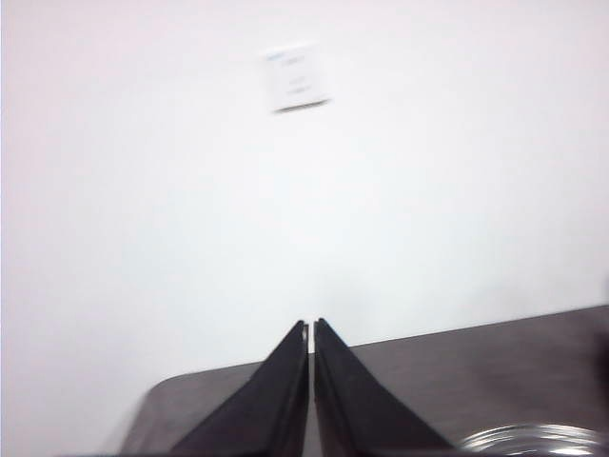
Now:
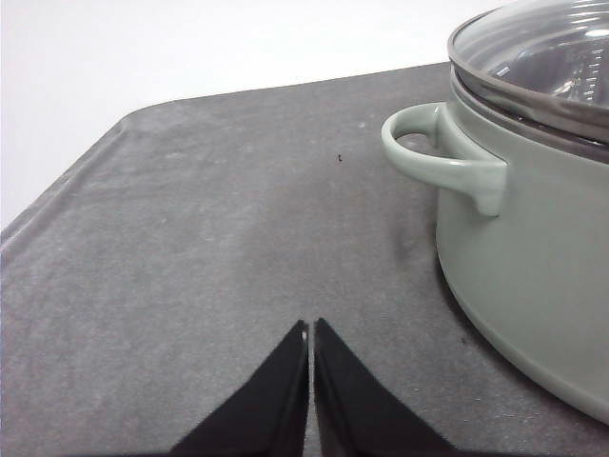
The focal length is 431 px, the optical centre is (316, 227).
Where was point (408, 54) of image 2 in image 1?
[380, 332]
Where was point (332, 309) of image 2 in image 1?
out of view
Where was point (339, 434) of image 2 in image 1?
on the gripper
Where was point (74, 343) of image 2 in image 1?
out of view
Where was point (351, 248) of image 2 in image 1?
out of view
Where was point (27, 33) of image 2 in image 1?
[64, 330]
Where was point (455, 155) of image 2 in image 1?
out of view
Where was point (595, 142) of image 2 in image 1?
out of view
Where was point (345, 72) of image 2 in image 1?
hidden
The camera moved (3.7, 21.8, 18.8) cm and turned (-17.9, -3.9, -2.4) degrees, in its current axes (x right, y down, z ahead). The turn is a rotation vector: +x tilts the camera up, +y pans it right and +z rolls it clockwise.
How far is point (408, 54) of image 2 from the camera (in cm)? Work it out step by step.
Match in image 1: (380, 332)
Lens distortion: small
Corrected for the turn = (380, 332) rotated by (17.9, 3.9, 2.4) degrees = (407, 199)
Parallax in y = 199 - 54 = 145 px
Pixels from centre = 199 - 227 = -28 px
Depth = (focal length · move down - pixels from centre · move ahead) / parallax = (431 · 21.8 - (-28) · 18.8) / 145 = (9395.8 - (-526.4)) / 145 = 9922.2 / 145 = 68.4 cm
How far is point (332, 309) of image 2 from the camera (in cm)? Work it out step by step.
Match in image 1: out of view, so can't triangulate
Estimated depth ≈ 29.2 cm
